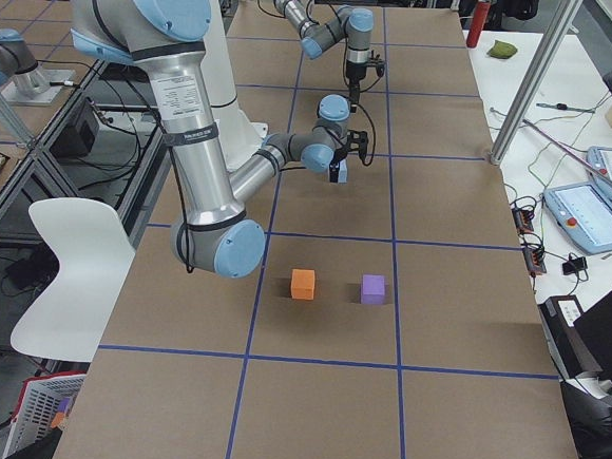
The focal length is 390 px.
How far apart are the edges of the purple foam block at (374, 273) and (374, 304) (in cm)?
8.7
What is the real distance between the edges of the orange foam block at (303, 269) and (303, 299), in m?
0.085
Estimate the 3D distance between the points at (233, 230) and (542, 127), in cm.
159.3
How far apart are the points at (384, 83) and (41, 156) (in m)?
1.461
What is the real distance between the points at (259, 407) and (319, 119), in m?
0.736
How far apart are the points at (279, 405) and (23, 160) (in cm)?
136.7
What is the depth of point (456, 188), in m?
1.364
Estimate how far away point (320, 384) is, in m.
0.977
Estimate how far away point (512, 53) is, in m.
2.058
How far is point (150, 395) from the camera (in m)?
0.960
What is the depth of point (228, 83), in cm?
123.8
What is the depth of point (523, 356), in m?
1.018
